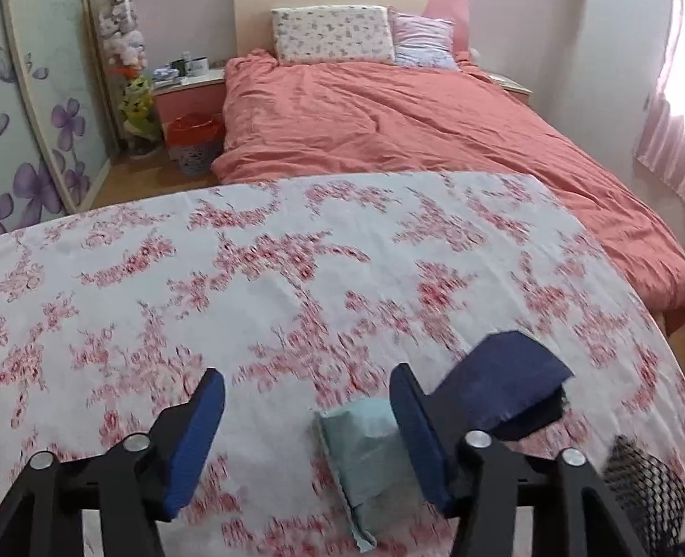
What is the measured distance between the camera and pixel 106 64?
1410 mm

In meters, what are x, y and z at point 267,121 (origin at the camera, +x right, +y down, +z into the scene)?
(-0.233, -0.515, 1.030)

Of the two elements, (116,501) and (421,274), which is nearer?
(116,501)

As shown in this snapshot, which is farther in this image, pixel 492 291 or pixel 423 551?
pixel 492 291

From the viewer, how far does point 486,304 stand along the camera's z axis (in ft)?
0.65

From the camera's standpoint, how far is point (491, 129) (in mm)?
1148

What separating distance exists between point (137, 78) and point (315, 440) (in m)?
2.17

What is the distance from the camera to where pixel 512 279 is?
0.21m

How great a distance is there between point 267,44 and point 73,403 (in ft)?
6.89

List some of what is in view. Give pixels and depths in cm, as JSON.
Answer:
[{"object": "crumpled blue-and-teal wrapper", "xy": [369, 455], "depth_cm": 12.3}, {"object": "floral-clothed desk", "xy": [142, 315], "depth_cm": 17.3}]

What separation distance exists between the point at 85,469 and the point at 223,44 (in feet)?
7.45

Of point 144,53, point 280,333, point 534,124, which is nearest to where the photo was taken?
point 280,333

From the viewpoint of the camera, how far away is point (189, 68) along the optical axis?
1585 mm

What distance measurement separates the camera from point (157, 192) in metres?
1.56

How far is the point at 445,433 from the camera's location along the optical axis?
80mm

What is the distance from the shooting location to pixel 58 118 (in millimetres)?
1109

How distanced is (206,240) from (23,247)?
186 mm

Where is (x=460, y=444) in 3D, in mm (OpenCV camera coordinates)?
(30, 40, 75)
